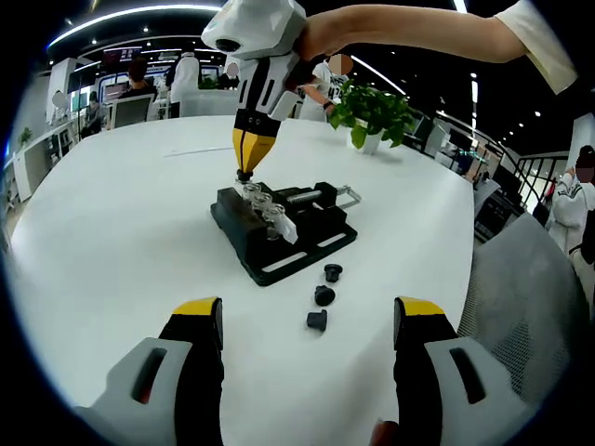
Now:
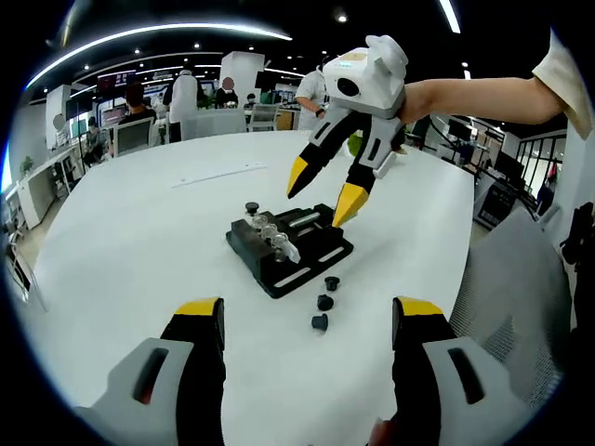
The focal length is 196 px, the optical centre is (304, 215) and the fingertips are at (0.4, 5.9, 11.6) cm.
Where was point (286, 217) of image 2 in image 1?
[283, 193]
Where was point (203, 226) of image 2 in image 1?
[189, 196]
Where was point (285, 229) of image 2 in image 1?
[282, 201]
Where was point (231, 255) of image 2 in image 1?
[215, 229]
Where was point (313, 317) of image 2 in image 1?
[310, 313]
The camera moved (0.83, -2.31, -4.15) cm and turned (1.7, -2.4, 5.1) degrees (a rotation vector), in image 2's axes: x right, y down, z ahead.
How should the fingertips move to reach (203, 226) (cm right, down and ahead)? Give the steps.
In image 1: (189, 196)
Lens distortion: too large to triangulate
Depth by eye ≈ 30.7 cm
Right of the camera ≈ -17.5 cm
Down from the camera ≈ 1.8 cm
Offset = (right, down, depth) - fingertips = (-17.5, 1.8, 30.7) - (0.4, 5.9, 11.6) = (-17.9, -4.1, 19.1) cm
Between the fingers? no
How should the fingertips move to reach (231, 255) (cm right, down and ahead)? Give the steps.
In image 1: (215, 229)
Lens distortion: too large to triangulate
Depth by eye ≈ 25.9 cm
Right of the camera ≈ -10.1 cm
Down from the camera ≈ 5.5 cm
Offset = (right, down, depth) - fingertips = (-10.1, 5.5, 25.9) - (0.4, 5.9, 11.6) = (-10.5, -0.4, 14.3) cm
Between the fingers? no
